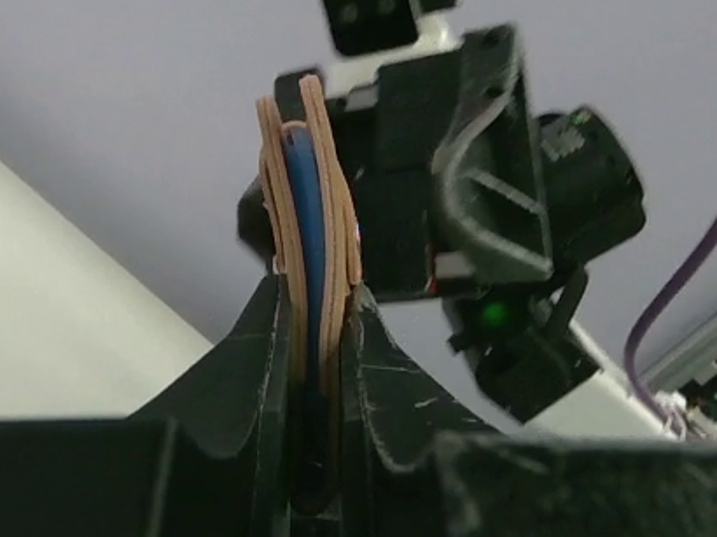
How far off is the surface at <340, 88> from whoever took this picture? Answer: around 30.7 cm
Which is the closer of the two, the surface at <518, 242> or the surface at <21, 144>? Answer: the surface at <518, 242>
Which sits further from the lens, the surface at <219, 125> or the surface at <55, 289>? Answer: the surface at <219, 125>
how far is it the surface at <340, 88> to the surface at <695, 21> Answer: around 47.8 cm
Find out if the surface at <140, 67> is farther than 110 cm from the camera
(yes/no) Answer: no
What's the depth to the surface at <695, 21>? Answer: around 63.1 cm
